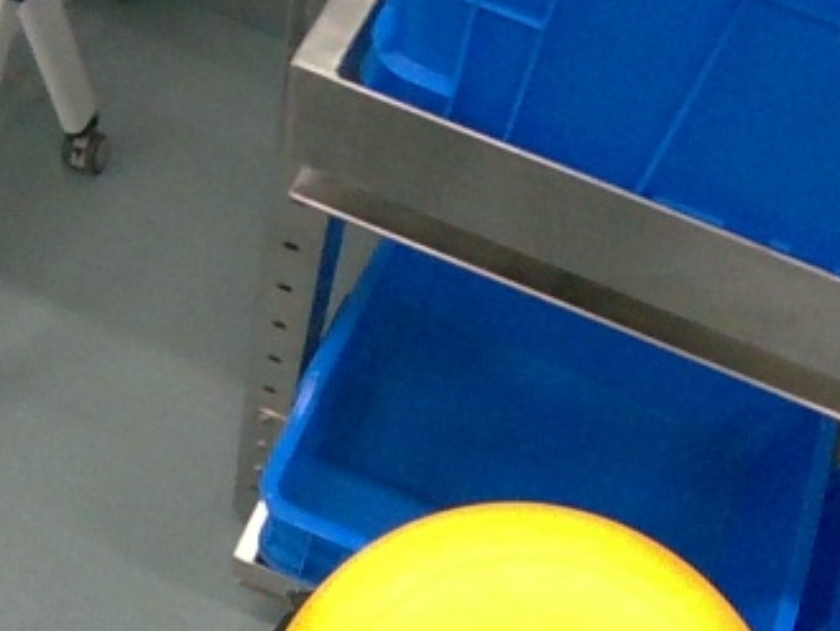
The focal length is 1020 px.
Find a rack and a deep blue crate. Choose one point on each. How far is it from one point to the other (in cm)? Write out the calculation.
Rack: at (379, 164), depth ≈ 48.7 cm
Deep blue crate: at (366, 458), depth ≈ 94.5 cm
Difference across the image ≈ 16.1 cm
Depth difference = 94.5 − 48.7 = 45.8 cm
Total distance = √(difference across the image² + depth difference²) = √(16.1² + 45.8²) = 48.5 cm
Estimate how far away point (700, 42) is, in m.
0.375
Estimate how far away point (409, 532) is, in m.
0.077
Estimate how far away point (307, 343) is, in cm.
84.5
